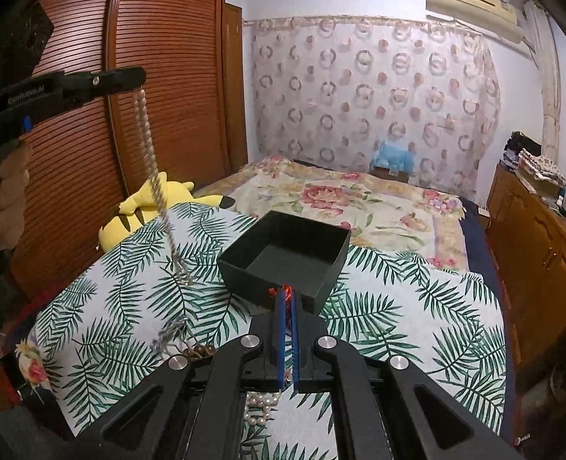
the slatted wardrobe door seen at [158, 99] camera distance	2.8 feet.
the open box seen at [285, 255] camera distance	1.1 feet.
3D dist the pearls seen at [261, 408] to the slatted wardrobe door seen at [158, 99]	3.9 feet.
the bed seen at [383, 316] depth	0.8 feet.
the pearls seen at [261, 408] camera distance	0.5 feet.
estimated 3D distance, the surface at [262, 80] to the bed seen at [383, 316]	7.7 feet.
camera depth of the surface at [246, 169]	4.7 feet.
